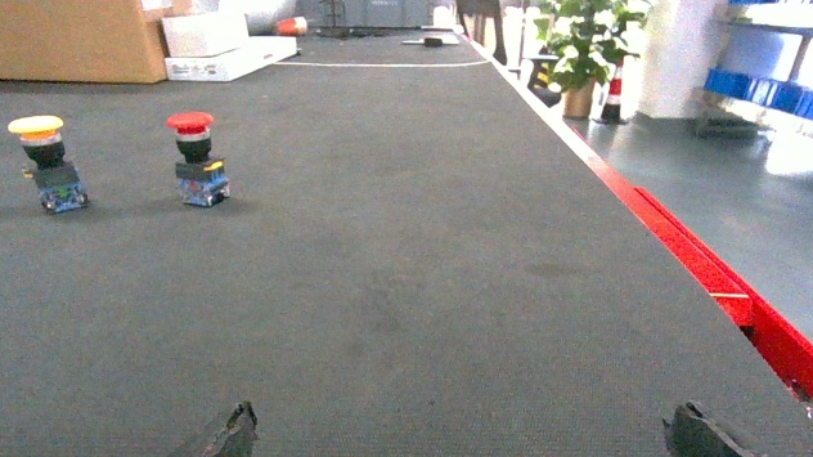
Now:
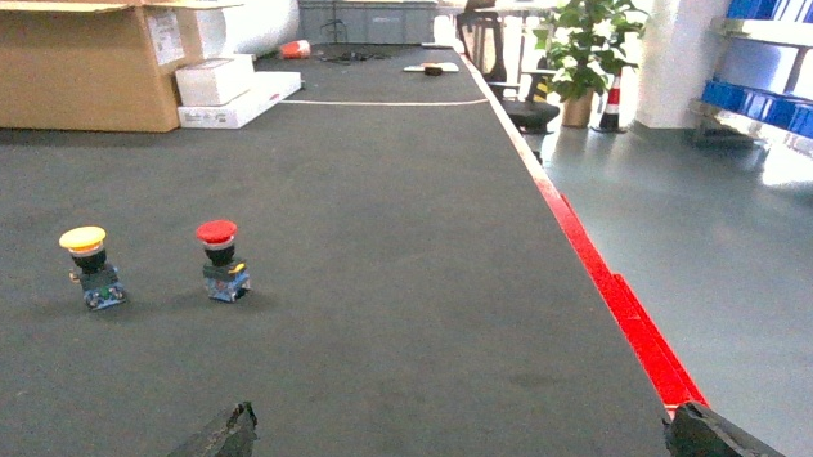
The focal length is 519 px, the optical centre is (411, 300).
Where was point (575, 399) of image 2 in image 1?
[602, 287]
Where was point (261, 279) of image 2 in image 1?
[243, 189]
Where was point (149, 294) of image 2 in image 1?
[116, 200]
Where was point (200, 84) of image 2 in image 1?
[187, 32]
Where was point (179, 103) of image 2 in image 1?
[166, 54]
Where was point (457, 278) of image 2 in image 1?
[461, 190]
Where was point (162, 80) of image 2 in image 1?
[147, 27]
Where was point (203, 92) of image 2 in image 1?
[191, 41]
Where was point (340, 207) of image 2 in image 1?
[333, 138]
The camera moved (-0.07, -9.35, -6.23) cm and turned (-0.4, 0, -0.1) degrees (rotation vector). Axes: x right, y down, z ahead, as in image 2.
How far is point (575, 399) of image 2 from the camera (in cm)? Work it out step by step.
Same point in image 1: (602, 287)
Lens distortion: small
Corrected for the turn = (602, 287) rotated by (0.4, 0, 0.1) degrees = (602, 284)
Parallax in y = 284 − 399 = -115 px
Pixels from centre = 284 − 300 = -16 px
Depth = (focal length × move down − pixels from centre × move ahead) ÷ parallax = (519 × (-9.35) − (-16) × (-6.23)) ÷ (-115) = (-4852.65 − 99.68) ÷ (-115) = -4952.33 ÷ (-115) = 43.1 cm
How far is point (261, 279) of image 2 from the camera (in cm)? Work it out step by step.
Same point in image 1: (243, 189)
Lens distortion: small
Corrected for the turn = (243, 189) rotated by (0.4, 0, 0.1) degrees = (243, 185)
Parallax in y = 185 − 279 = -94 px
Pixels from centre = 185 − 300 = -115 px
Depth = (focal length × move down − pixels from centre × move ahead) ÷ parallax = (519 × (-9.35) − (-115) × (-6.23)) ÷ (-94) = (-4852.65 − 716.45) ÷ (-94) = -5569.1 ÷ (-94) = 59.2 cm
